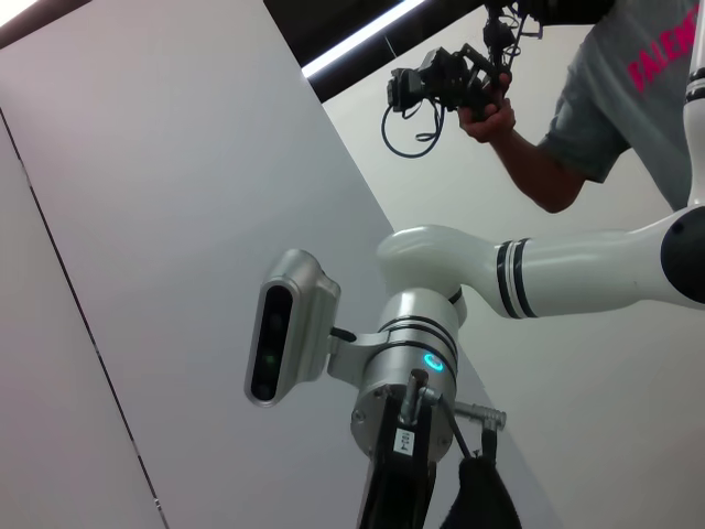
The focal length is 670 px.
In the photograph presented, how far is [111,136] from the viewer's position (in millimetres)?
951

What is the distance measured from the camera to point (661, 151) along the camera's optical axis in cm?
95.8

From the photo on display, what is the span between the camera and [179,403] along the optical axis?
2.724ft

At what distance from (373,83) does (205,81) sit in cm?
190.2

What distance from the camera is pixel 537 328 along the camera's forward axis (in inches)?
83.32

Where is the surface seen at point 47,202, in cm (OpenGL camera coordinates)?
(-41.3, 9.1, -94.1)

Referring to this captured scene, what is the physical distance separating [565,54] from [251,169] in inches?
76.27

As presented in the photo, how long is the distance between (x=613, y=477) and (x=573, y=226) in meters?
0.79

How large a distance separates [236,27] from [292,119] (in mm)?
176

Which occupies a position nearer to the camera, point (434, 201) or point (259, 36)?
point (259, 36)

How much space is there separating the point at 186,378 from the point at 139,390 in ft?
0.21

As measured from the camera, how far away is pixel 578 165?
1112 millimetres

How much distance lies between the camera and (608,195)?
7.306 ft

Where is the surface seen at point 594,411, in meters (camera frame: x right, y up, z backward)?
(0.742, -0.430, -2.015)

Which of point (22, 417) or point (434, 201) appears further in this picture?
point (434, 201)

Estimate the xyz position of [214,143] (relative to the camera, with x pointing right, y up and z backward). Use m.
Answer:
(-0.178, 0.169, -0.917)

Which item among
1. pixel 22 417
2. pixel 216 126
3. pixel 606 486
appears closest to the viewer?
pixel 22 417

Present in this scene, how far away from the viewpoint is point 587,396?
2030 mm

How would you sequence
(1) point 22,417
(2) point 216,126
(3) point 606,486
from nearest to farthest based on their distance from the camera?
(1) point 22,417 < (2) point 216,126 < (3) point 606,486

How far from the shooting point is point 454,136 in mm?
2424

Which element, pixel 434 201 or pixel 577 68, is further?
pixel 434 201

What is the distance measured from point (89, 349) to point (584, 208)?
5.868 ft

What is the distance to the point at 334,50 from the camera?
4.16 meters
